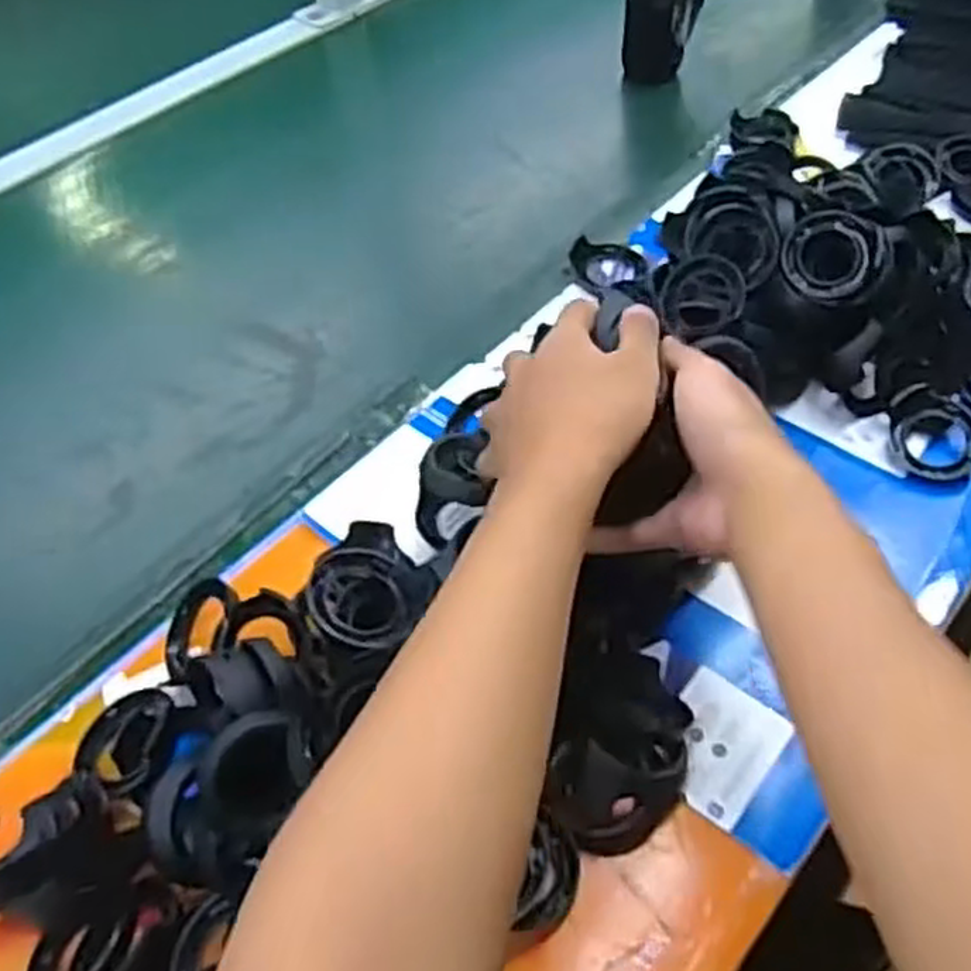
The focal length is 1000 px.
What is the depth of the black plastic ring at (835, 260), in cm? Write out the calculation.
Edges: (779, 260), (890, 260)
Physical span ≈ 7.9 cm
Span in the image = 890 − 779 = 111 px
Distance = focal length × physical span ÷ span in the image = 1000 × 7.9 ÷ 111 = 71.2 cm
